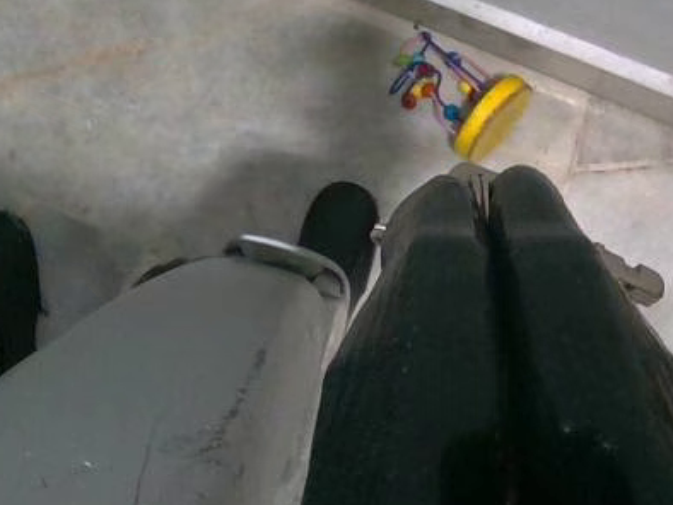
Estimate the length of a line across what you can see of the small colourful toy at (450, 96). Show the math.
Real size ≈ 11.8 cm
Opposite edges: (400, 71), (511, 127)
Size in the image = sqrt((511 - 400)^2 + (127 - 71)^2) = 124 px
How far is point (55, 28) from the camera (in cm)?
67.0
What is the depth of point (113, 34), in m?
0.668
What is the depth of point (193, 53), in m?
0.664
